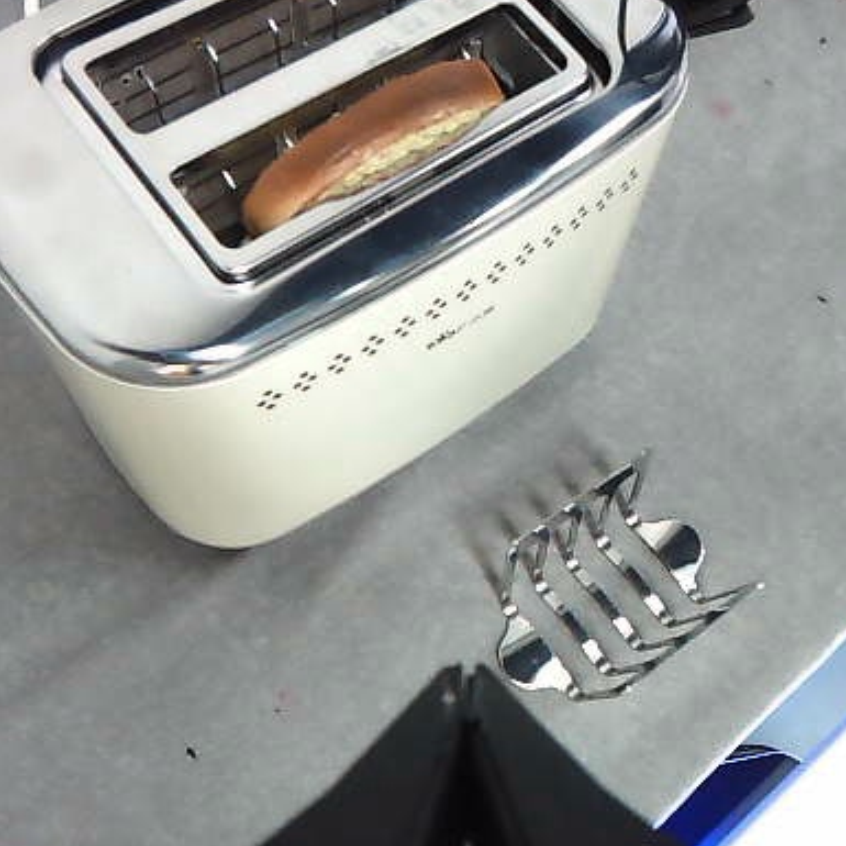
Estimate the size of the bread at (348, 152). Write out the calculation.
Actual size ≈ 9.7 cm
Edges: (242, 212), (491, 72)
Size in pixels = √((491 − 242)² + (212 − 72)²) = 286 px
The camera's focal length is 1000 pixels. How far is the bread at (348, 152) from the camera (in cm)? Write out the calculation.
Depth = focal length × actual size ÷ size in pixels = 1000 × 9.7 ÷ 286 = 33.9 cm
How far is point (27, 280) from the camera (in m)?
0.30
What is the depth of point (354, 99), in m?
0.34
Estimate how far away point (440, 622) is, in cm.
45.5
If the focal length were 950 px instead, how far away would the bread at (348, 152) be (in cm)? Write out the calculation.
Depth = focal length × actual size ÷ size in pixels = 950 × 9.7 ÷ 286 = 32.2 cm
